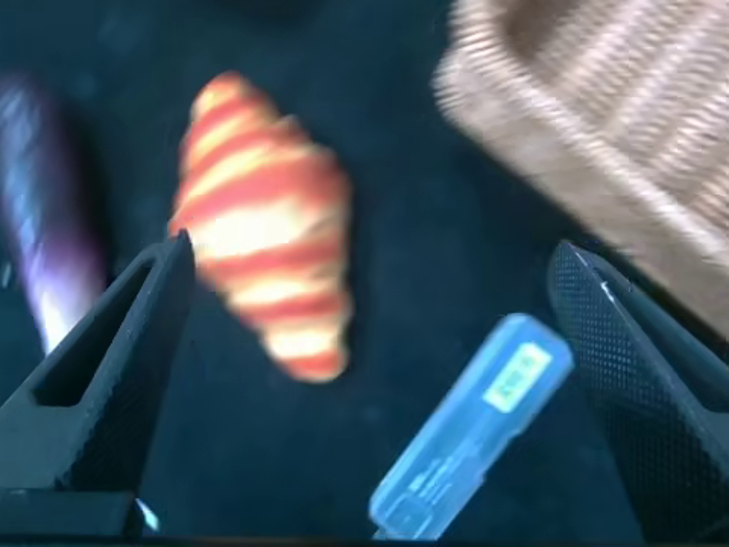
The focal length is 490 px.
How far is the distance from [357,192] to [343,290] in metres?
0.053

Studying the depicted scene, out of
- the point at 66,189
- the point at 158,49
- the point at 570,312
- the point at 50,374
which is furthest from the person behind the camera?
the point at 158,49

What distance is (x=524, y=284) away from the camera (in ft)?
0.824

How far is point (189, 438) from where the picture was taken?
10.14 inches

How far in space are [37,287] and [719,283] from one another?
0.991ft

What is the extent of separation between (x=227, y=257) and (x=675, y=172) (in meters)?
0.215

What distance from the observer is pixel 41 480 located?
0.208 ft

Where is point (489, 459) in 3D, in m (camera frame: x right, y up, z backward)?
(0.060, -0.090, -0.241)

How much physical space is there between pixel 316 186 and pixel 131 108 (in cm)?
12.0

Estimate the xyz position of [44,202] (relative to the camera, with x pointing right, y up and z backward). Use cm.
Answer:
(-15.3, 3.4, -22.6)

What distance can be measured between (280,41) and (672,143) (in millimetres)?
200

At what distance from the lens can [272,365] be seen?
0.840 feet

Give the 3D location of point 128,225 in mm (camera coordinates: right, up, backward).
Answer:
(-127, 26, -257)

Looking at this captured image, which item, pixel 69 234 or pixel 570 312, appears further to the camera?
pixel 69 234

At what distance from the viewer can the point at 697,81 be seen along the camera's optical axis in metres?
0.244

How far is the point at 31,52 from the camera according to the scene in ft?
0.845

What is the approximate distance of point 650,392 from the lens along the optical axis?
0.088 metres

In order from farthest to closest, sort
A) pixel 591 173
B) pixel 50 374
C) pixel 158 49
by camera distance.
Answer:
pixel 158 49 → pixel 591 173 → pixel 50 374

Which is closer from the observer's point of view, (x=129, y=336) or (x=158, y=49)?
(x=129, y=336)

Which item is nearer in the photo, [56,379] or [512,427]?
[56,379]

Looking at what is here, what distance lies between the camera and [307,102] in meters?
0.254

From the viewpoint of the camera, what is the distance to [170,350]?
0.108 metres

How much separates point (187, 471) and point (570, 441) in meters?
0.199
